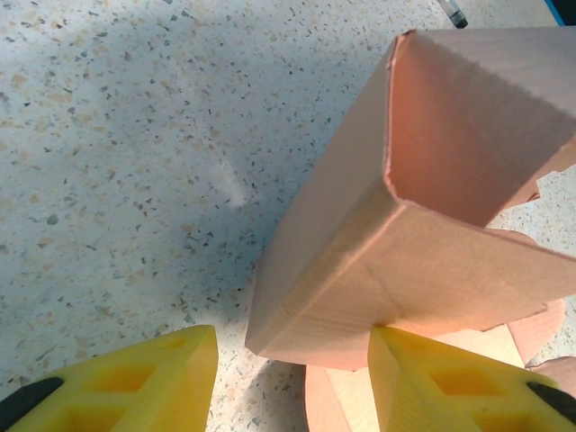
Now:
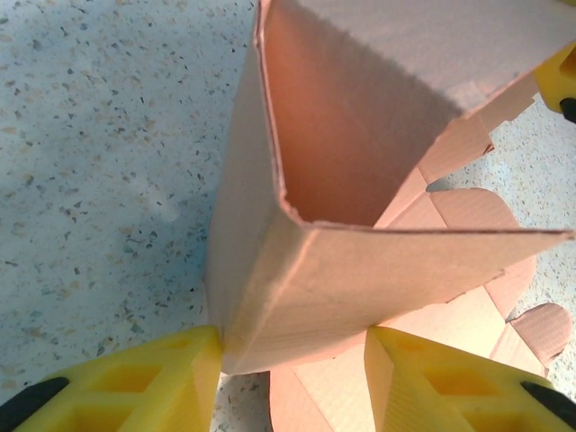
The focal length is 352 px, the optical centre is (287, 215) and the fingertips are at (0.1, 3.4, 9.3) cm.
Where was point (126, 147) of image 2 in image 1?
[193, 152]
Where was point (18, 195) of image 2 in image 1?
[101, 187]
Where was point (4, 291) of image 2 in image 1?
[83, 271]
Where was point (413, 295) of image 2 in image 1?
[456, 310]
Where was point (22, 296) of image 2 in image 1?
[97, 278]
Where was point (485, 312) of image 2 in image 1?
[507, 353]
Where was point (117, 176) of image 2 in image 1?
[183, 179]
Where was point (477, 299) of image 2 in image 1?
[502, 337]
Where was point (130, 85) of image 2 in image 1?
[200, 97]
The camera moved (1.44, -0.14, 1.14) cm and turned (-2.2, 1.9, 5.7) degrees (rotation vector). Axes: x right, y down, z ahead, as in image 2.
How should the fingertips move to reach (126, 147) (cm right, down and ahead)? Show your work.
In image 1: (193, 152)
Lens distortion: small
Corrected for the turn = (193, 152) rotated by (2.2, -1.9, -5.7) degrees = (173, 148)
Parallax in x = 173 - 126 = 47 px
Pixels from centre = 173 - 287 = -114 px
Depth = (focal length * move right - pixels from centre * move ahead) / parallax = (352 * 1.44 - (-114) * 1.14) / 47 = (506.88 - (-129.96)) / 47 = 636.84 / 47 = 13.5 cm
Right of the camera = (x - centre x) * depth / focal length = (126 - 287) * 13.5 / 352 = -6.2 cm
Down from the camera = (y - centre y) * depth / focal length = (147 - 215) * 13.5 / 352 = -2.6 cm
From the fingertips = (right, down, depth) - fingertips = (-6.2, -2.6, 13.5) - (0.1, 3.4, 9.3) = (-6.3, -6.0, 4.2) cm
Would closing now pinch that exact spot? no
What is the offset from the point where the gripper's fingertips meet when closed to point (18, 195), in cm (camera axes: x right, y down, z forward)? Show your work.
In image 1: (101, 187)
Lens distortion: small
Corrected for the turn = (101, 187) rotated by (2.2, -1.9, -5.7) degrees = (83, 192)
Parallax in x = 83 - 18 = 65 px
Pixels from centre = 83 - 287 = -204 px
Depth = (focal length * move right - pixels from centre * move ahead) / parallax = (352 * 1.44 - (-204) * 1.14) / 65 = (506.88 - (-232.56)) / 65 = 739.44 / 65 = 11.4 cm
Right of the camera: about -8.9 cm
Down from the camera: about -0.7 cm
From the fingertips = (right, down, depth) - fingertips = (-8.9, -0.7, 11.4) - (0.1, 3.4, 9.3) = (-9.0, -4.1, 2.1) cm
Would closing now pinch that exact spot? no
